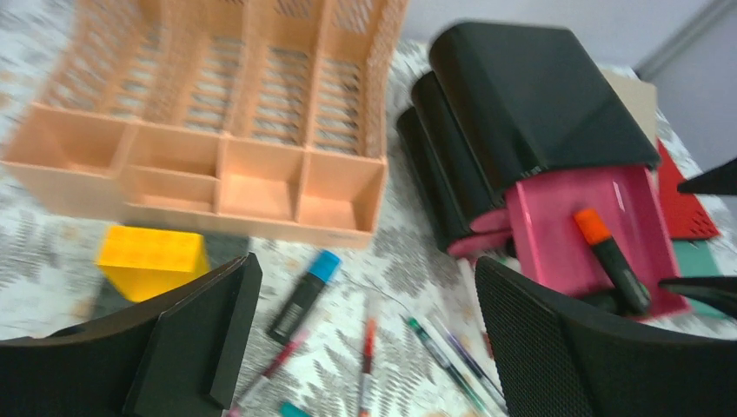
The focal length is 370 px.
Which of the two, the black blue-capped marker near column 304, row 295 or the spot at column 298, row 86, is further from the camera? the spot at column 298, row 86
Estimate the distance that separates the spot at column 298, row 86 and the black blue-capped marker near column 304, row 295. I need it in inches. about 12.0 in
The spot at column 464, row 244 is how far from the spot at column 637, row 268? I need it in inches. about 6.9 in
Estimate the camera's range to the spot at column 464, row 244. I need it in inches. about 16.7 in
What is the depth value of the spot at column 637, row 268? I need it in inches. about 15.1 in
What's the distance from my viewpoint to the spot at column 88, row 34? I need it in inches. about 15.4 in
